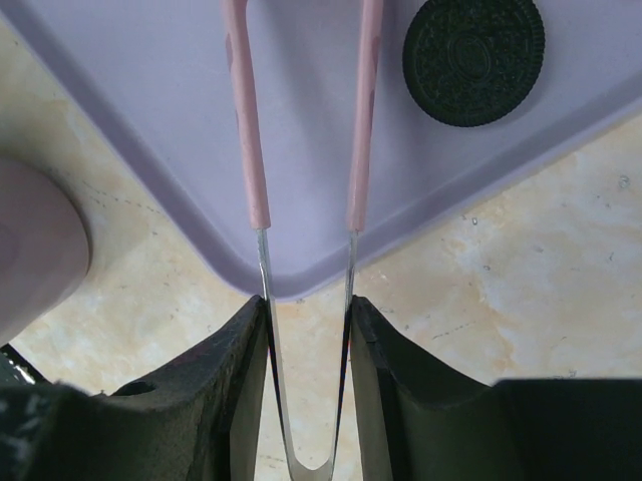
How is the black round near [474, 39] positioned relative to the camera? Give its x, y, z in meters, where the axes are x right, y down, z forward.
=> (0.049, -0.066, 0.140)
